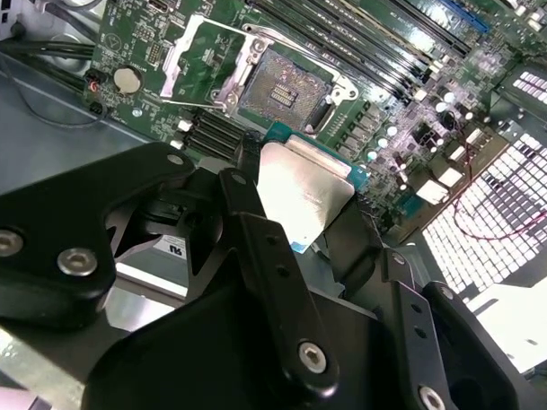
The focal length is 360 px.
- distance the cpu cover at column 198, row 61 to the spot at pixel column 233, row 195: 21.0 centimetres
- the cpu cover at column 198, row 61 depth: 27.4 centimetres
- closer to camera (the spot at pixel column 333, row 359 vs the spot at pixel column 531, row 300): The spot at pixel column 333, row 359
- measured distance the spot at pixel column 294, row 46 to the spot at pixel column 368, row 134: 9.6 centimetres
- the spot at pixel column 294, row 46 depth from viewpoint: 26.4 centimetres
- the spot at pixel column 32, row 41 distance from viewpoint: 27.3 centimetres
- the spot at pixel column 368, row 134 vs the spot at pixel column 233, row 195 nearer: The spot at pixel column 233, row 195
- the spot at pixel column 257, row 30 distance to camera: 25.9 centimetres
